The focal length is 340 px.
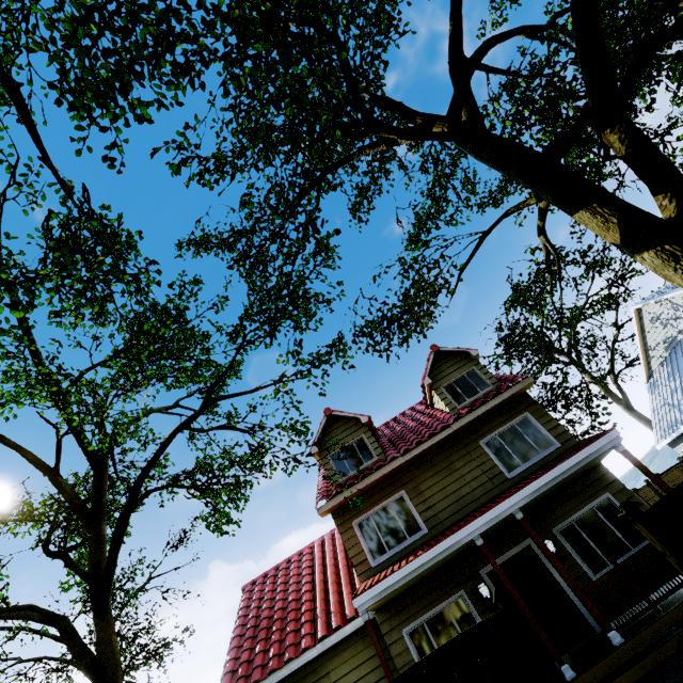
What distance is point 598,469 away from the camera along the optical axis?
33.5 ft

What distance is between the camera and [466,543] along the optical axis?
8.70 meters

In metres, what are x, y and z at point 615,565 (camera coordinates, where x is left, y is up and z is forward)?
(-6.06, -4.95, 7.56)

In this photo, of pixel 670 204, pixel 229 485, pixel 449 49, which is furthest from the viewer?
pixel 229 485

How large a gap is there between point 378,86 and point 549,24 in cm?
542

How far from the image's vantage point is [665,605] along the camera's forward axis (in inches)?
283

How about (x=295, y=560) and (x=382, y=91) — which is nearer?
(x=382, y=91)

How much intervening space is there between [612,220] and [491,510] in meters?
7.14

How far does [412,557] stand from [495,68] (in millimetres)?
12134

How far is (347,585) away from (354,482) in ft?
10.4

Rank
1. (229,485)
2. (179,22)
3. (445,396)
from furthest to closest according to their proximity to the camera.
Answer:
1. (229,485)
2. (445,396)
3. (179,22)

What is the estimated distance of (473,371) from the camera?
13.2 m

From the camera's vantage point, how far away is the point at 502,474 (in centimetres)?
1081

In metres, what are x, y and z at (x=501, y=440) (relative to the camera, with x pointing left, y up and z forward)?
(-5.34, -3.31, 11.44)

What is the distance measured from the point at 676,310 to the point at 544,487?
59.7 ft

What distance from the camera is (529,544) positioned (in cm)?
962

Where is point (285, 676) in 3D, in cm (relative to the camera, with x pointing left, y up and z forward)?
(159, -951, 971)

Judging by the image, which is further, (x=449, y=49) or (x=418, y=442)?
(x=418, y=442)

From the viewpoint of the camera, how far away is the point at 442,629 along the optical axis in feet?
29.9

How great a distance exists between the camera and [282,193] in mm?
9062

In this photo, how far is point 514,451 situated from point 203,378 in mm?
11817

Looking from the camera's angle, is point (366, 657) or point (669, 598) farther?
point (366, 657)

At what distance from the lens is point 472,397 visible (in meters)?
12.6
